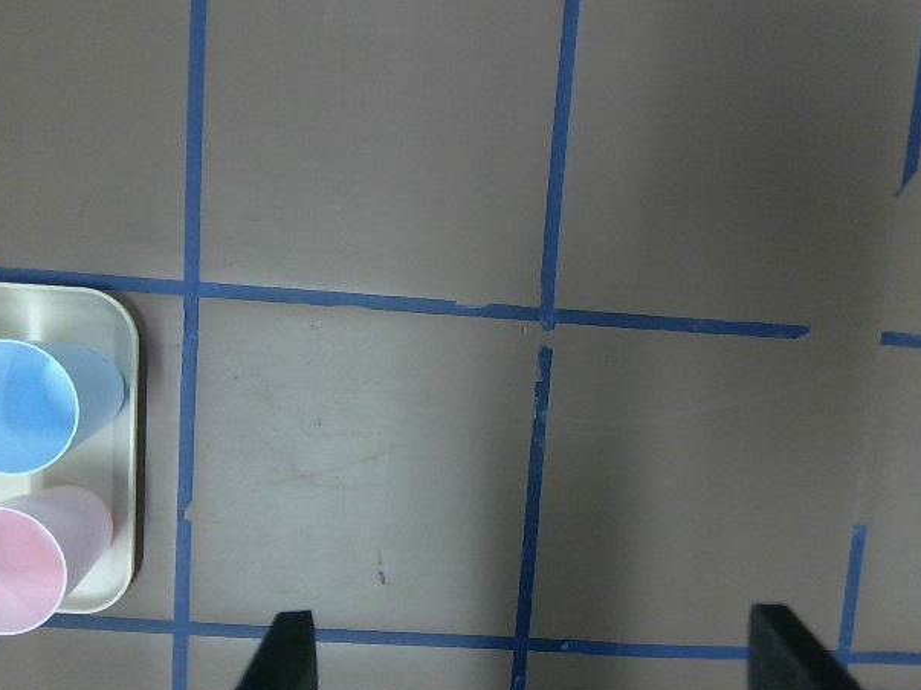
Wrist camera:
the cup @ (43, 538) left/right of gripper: left
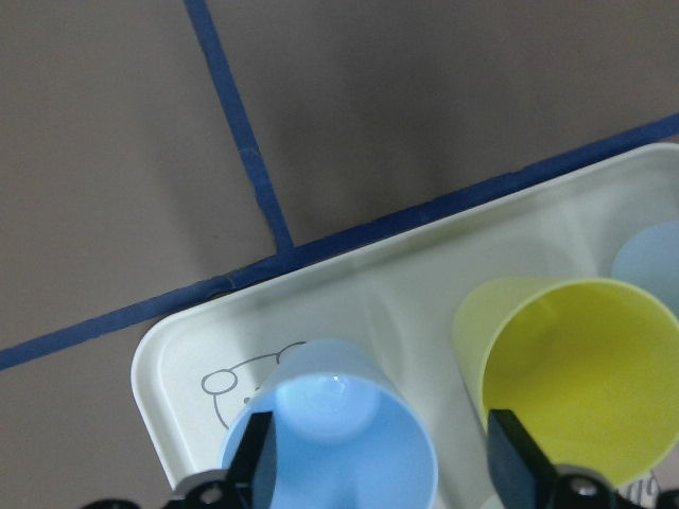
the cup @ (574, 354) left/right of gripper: right
